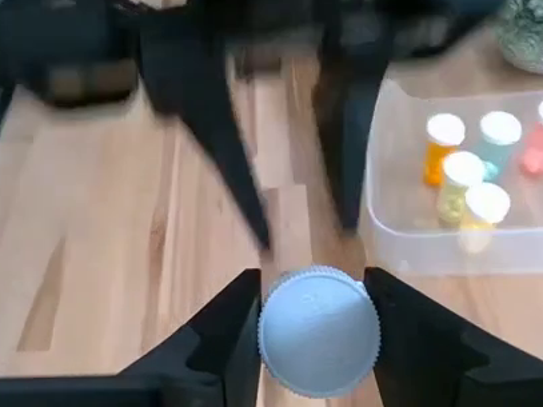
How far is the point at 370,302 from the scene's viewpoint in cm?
8.8

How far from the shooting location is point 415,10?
163 millimetres

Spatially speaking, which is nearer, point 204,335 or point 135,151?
point 204,335

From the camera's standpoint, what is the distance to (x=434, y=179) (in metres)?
0.355

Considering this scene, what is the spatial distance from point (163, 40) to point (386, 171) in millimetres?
269

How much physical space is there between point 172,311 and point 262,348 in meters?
0.280

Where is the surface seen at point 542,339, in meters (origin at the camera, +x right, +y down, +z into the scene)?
(0.184, 0.093, 0.287)

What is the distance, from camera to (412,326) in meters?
0.074

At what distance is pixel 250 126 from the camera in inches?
17.43

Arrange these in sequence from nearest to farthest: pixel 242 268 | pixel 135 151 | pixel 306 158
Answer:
pixel 242 268, pixel 306 158, pixel 135 151

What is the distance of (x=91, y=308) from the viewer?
14.36 inches

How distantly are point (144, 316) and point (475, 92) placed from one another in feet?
1.190

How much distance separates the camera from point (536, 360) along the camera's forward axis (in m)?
0.060

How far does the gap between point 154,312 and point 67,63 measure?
0.254 metres

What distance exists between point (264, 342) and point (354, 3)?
0.412ft

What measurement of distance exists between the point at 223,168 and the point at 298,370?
0.326 ft

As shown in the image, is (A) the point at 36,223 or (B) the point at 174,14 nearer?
(B) the point at 174,14

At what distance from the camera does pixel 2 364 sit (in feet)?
1.153

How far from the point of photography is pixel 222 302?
8.4 centimetres

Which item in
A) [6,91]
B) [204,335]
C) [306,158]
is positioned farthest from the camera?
[6,91]

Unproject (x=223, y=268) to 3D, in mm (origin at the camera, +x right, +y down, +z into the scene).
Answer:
(-40, 55, 362)

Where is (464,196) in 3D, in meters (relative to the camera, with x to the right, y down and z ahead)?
(0.133, -0.005, 0.295)

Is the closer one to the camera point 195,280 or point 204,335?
point 204,335
